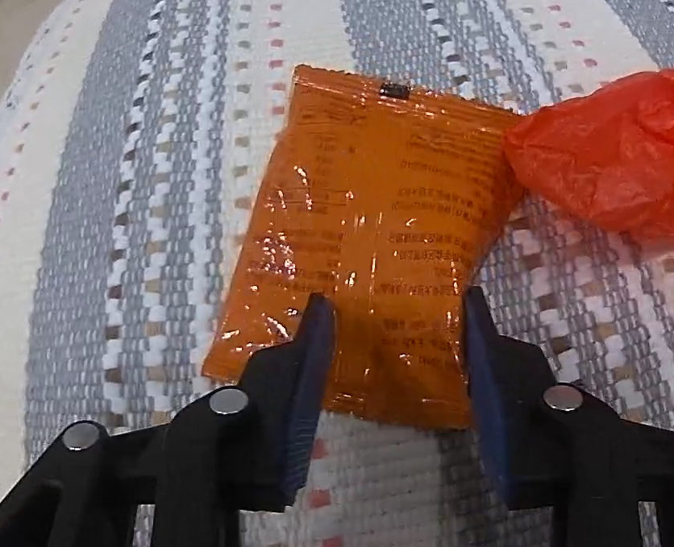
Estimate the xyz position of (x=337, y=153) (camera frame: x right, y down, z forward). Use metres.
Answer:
(0.000, -0.035, 0.145)

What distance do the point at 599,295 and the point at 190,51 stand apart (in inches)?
7.03

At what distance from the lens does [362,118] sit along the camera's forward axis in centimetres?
14.8

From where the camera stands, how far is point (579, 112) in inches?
4.72

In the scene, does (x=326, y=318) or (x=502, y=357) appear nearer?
(x=502, y=357)

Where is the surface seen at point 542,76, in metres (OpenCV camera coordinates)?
(0.076, -0.072, 0.163)

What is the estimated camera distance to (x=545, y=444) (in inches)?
2.78

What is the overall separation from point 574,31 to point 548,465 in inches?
7.11

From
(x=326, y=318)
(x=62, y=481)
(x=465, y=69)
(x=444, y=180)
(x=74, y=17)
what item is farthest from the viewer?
(x=74, y=17)

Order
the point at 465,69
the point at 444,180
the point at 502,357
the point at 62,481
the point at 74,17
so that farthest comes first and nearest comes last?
the point at 74,17, the point at 465,69, the point at 444,180, the point at 502,357, the point at 62,481

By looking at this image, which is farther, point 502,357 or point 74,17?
point 74,17

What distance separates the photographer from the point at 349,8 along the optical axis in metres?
0.19

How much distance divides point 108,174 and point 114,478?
125 mm

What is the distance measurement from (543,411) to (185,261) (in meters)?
0.11

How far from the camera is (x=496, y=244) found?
0.14 meters

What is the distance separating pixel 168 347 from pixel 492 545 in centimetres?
9.9

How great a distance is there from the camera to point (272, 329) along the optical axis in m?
0.13

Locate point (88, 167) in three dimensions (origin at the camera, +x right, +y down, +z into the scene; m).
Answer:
(-0.095, -0.036, 0.169)

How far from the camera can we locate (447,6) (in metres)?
0.19

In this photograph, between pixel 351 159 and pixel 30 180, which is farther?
pixel 30 180

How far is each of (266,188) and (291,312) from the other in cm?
4.0

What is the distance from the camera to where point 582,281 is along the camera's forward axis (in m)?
0.13

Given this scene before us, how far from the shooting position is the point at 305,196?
0.14m
